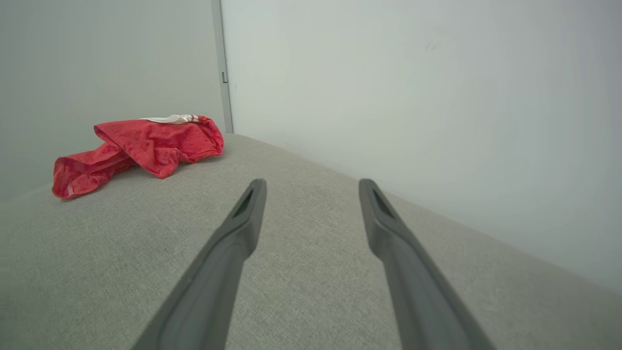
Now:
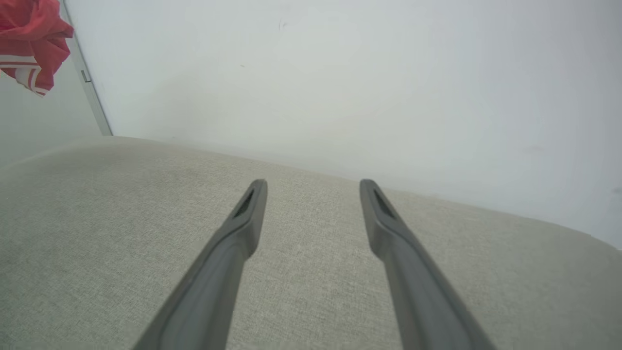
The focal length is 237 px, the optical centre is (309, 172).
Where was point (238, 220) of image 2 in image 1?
on the gripper
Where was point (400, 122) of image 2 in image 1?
[562, 179]
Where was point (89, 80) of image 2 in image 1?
[226, 82]
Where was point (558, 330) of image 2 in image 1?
out of view
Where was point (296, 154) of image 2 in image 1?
[411, 187]
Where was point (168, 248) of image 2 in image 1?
[310, 278]
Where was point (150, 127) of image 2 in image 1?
[267, 131]
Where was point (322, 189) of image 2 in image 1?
[464, 245]
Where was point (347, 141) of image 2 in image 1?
[481, 187]
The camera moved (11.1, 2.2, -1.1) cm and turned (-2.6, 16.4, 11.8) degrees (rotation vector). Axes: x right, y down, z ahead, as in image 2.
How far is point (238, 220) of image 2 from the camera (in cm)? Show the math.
Match in image 1: it moves with the camera, so can't triangulate
Depth ≈ 8.4 cm
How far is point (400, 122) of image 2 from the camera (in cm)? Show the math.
Match in image 1: (562, 179)
Lens distortion: too large to triangulate
Depth ≈ 51.3 cm
